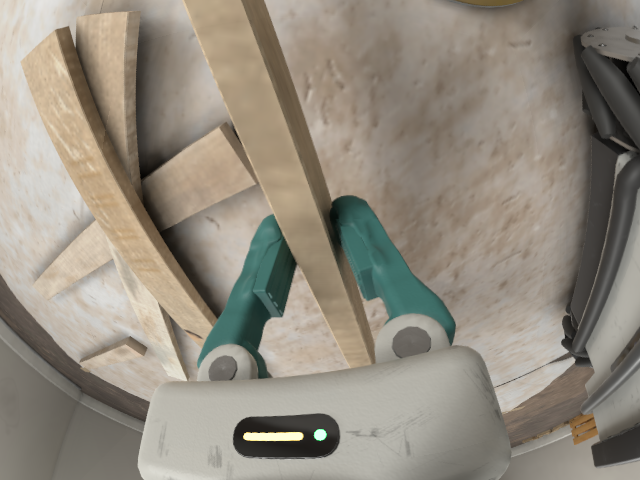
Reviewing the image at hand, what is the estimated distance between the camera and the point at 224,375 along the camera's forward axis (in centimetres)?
6.7

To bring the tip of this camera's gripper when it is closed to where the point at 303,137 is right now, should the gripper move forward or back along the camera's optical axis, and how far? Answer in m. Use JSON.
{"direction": "back", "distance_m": 0.028}

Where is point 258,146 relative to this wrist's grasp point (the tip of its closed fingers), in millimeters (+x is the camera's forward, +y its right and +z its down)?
(-47, -15, -20)

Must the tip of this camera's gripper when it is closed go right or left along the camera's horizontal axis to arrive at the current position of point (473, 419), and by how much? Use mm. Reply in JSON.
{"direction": "right", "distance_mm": 25}

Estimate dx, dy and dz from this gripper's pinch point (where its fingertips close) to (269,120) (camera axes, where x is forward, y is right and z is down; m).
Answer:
(-0.051, -0.012, -0.026)

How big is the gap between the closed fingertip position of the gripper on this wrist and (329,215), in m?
0.012

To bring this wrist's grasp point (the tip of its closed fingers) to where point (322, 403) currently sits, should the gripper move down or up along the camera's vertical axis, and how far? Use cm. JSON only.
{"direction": "down", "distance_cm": 3.4}

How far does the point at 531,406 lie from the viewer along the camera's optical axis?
2.300ft

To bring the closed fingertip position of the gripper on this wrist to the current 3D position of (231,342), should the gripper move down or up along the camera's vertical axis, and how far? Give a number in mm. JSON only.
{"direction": "down", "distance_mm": 37}

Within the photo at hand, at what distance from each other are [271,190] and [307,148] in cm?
2.4

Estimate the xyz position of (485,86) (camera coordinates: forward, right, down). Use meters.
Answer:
(0.159, 0.118, -0.109)

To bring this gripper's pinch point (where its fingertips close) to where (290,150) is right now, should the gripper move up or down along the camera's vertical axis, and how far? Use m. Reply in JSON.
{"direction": "up", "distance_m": 0.019}

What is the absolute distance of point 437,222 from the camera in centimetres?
24.1

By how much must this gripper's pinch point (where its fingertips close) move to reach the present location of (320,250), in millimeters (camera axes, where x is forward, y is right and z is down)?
(-21, 2, 10)

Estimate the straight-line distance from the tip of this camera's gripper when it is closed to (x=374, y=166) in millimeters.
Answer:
112

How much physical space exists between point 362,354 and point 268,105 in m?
0.139

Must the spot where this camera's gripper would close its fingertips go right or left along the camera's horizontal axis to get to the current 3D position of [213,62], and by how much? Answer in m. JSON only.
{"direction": "left", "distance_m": 0.025}

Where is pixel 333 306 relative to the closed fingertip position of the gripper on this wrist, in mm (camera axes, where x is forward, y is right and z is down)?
(1, 8, 35)

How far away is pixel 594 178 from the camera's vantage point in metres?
0.148
